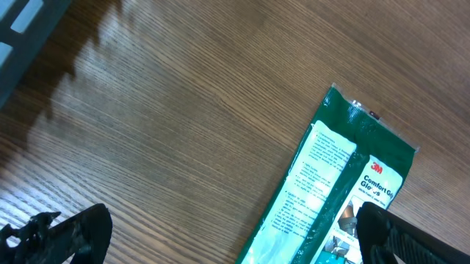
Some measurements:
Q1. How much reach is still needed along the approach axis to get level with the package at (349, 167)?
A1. About 5.4 in.

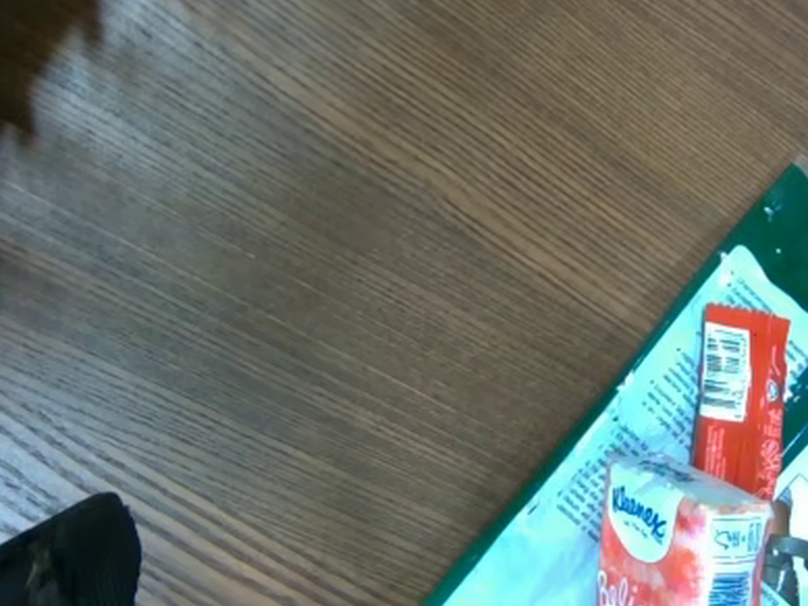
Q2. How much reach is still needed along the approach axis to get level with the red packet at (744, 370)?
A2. About 5.0 in.

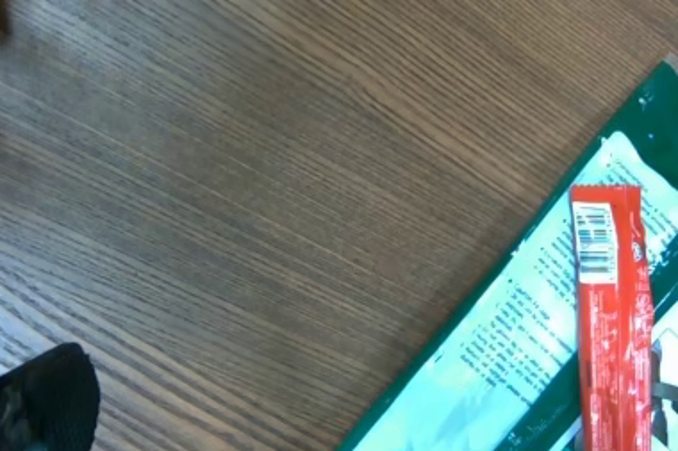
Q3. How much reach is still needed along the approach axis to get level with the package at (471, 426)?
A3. About 3.6 in.

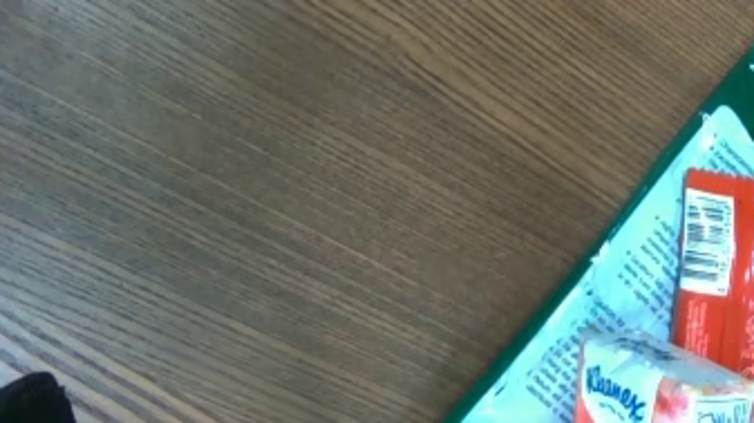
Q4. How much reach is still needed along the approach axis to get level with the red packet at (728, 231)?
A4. About 5.1 in.

